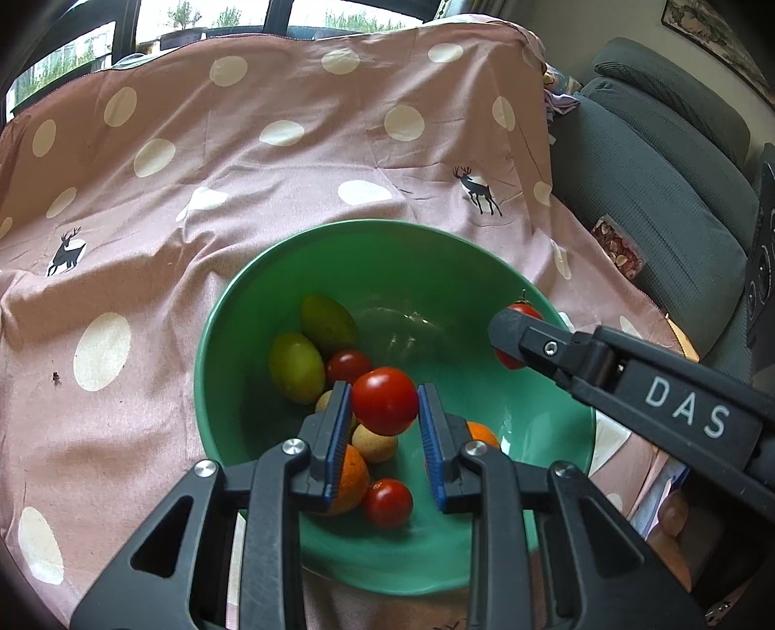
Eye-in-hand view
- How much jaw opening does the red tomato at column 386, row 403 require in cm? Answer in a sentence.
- For the red tomato at column 386, row 403, the width is 2.5 centimeters.
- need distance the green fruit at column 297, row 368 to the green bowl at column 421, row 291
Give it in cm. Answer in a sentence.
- Measured in 3D, the distance from the green fruit at column 297, row 368 to the green bowl at column 421, row 291 is 10.7 centimeters.
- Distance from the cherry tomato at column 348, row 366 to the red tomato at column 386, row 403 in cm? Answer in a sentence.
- The estimated distance from the cherry tomato at column 348, row 366 to the red tomato at column 386, row 403 is 7.4 centimeters.
